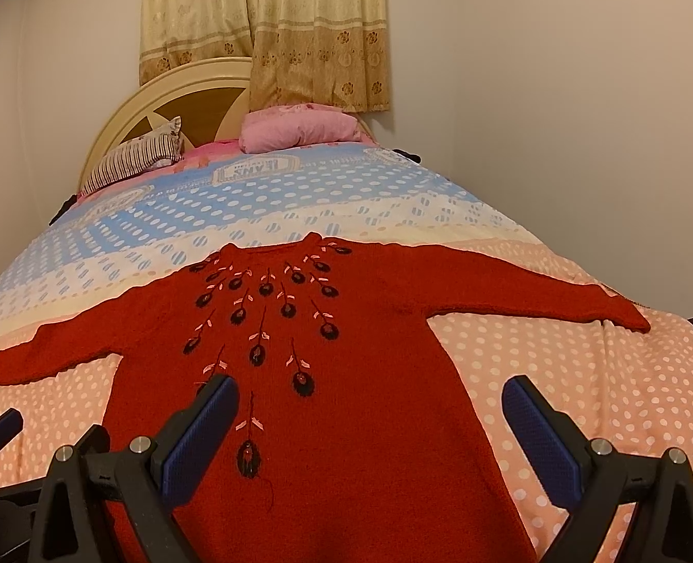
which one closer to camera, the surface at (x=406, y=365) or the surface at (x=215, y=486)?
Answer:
The surface at (x=215, y=486)
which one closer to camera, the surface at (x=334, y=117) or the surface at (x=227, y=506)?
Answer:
The surface at (x=227, y=506)
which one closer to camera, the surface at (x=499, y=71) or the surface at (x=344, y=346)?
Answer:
The surface at (x=344, y=346)
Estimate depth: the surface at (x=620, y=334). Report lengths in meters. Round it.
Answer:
Around 0.30 metres
